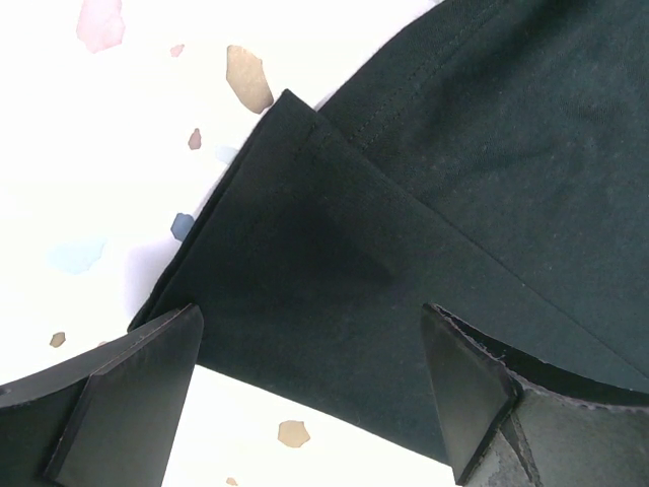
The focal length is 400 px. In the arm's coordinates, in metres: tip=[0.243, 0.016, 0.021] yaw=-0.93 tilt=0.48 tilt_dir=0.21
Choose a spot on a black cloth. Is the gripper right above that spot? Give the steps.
Black cloth: pixel (470, 178)
Spot straight below the gripper: (303, 293)
Gap right in the image ≈ 0.068 m
Gap up in the image ≈ 0.045 m
Image right, in the arm's axes = (cos(yaw), sin(yaw)) = (cos(-0.93), sin(-0.93)) = (0.598, -0.802)
Image up, in the arm's axes = (-sin(yaw), cos(yaw)) = (0.802, 0.598)
Move = gap right × image right + gap up × image up = 0.068 × (0.598, -0.802) + 0.045 × (0.802, 0.598) = (0.077, -0.028) m
Target = tip + move = (0.243, 0.016) + (0.077, -0.028) = (0.320, -0.012) m
Length of the move = √(0.077² + (-0.028)²) = 0.082 m
Lined up (within 0.02 m)? 0.082 ≥ 0.02, so no
